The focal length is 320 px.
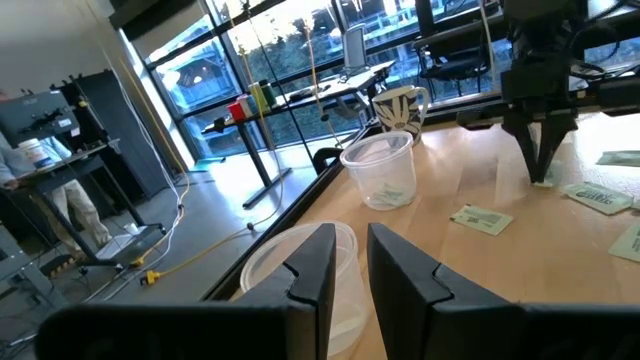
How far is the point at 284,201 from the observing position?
2917 mm

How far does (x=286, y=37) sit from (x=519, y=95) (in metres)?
3.569

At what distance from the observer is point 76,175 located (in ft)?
8.540

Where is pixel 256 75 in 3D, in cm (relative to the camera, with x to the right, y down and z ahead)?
(-79.9, -130.4, 390.3)

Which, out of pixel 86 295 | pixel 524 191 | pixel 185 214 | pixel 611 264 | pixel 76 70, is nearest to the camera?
pixel 611 264

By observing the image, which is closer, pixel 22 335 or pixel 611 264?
pixel 611 264

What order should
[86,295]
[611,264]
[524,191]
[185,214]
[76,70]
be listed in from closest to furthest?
[611,264] < [524,191] < [86,295] < [185,214] < [76,70]

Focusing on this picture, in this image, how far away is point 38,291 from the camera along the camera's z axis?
8.025 ft

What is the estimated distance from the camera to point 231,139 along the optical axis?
4632mm

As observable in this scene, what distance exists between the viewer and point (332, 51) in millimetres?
3451

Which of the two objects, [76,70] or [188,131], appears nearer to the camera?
[76,70]

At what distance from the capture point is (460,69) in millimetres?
1707

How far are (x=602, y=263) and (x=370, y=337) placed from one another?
20.3cm

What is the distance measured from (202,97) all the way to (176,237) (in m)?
2.238

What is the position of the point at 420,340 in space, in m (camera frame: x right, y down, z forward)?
(0.019, 0.031, 0.063)

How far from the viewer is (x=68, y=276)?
306.5cm

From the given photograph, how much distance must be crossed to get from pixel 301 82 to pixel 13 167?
104.23 inches

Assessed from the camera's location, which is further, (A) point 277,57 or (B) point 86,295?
(A) point 277,57

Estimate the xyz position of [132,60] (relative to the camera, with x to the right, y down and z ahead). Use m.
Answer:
(-2.614, -1.689, 4.403)

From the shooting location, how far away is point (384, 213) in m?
0.457

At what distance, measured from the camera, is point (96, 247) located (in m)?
3.006

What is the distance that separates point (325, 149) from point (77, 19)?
4947mm

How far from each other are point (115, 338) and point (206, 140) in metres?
5.109
